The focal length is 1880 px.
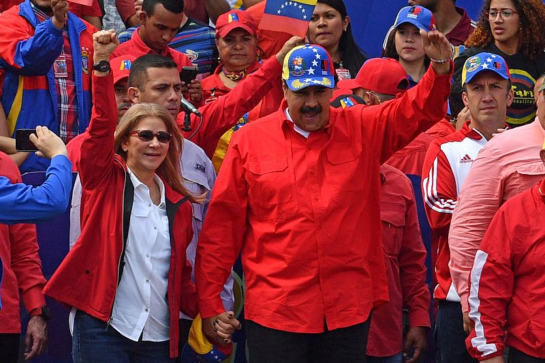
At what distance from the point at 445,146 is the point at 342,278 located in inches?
76.4

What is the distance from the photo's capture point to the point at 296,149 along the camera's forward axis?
9828mm

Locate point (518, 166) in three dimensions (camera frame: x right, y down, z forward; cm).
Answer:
(129, -8, 989)

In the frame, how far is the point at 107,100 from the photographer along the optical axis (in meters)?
9.48

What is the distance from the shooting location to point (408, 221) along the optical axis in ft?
38.3

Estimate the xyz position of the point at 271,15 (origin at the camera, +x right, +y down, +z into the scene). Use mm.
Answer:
(-6, -994, 11281)

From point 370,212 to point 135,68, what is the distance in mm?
2717

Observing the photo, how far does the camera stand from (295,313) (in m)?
9.41

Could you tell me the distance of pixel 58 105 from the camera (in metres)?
13.8

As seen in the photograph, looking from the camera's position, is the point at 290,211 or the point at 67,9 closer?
the point at 290,211

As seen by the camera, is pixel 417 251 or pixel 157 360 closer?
pixel 157 360

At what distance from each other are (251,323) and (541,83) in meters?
2.06

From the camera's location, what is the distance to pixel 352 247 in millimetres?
9562

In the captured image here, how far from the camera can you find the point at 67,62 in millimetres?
13953

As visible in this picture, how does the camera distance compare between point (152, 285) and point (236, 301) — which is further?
point (236, 301)

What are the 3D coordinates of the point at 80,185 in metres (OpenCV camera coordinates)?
(-1.06, 0.02, 10.38)

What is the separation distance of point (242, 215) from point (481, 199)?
4.16 ft

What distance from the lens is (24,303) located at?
10586mm

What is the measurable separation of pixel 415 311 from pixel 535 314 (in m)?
2.57

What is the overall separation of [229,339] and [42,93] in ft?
13.9

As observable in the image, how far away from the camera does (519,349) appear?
9203 millimetres
